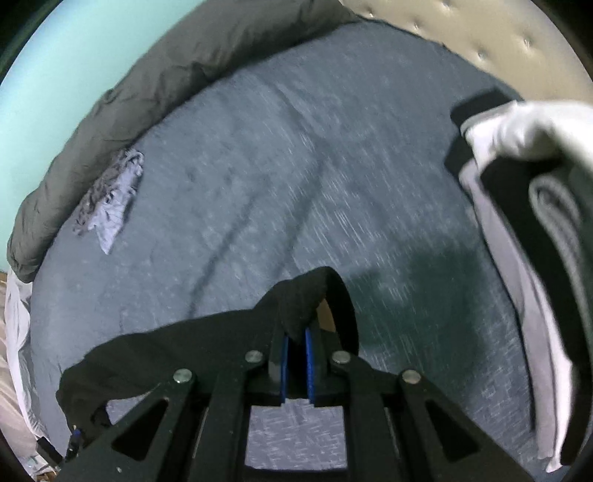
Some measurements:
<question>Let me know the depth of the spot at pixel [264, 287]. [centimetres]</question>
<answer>Approx. 25.1 centimeters</answer>
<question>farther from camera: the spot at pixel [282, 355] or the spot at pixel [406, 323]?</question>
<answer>The spot at pixel [406, 323]</answer>
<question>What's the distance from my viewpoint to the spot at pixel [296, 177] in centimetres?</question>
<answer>Approx. 28.8 centimeters</answer>
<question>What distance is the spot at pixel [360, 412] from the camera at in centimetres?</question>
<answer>Approx. 5.2 centimeters</answer>
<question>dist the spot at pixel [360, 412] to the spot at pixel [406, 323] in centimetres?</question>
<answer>Approx. 16.8 centimeters</answer>
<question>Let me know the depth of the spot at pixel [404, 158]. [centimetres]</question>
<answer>Approx. 24.9 centimeters</answer>
